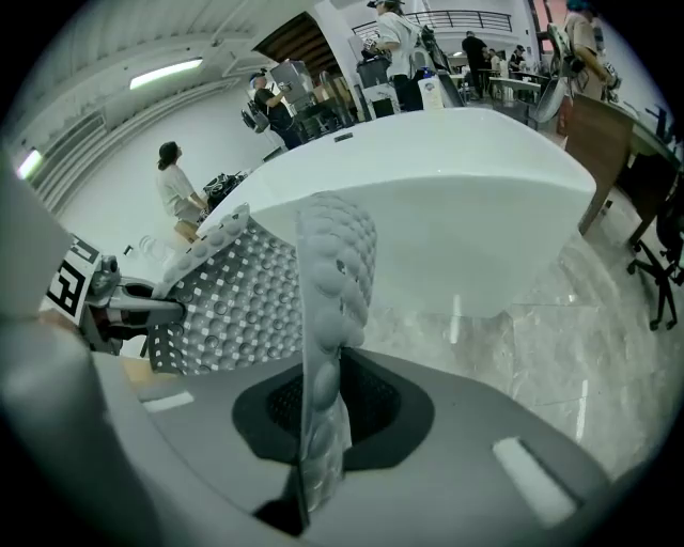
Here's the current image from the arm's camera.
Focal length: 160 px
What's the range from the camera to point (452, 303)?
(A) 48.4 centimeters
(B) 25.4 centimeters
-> A
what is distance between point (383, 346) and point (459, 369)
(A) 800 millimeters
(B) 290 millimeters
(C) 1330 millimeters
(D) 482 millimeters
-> B
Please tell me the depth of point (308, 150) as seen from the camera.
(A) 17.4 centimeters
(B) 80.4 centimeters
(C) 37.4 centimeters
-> B
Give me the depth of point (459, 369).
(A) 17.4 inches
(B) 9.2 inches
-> A
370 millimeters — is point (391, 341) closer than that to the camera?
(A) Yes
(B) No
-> B
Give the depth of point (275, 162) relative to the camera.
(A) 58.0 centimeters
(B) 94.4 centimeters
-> B
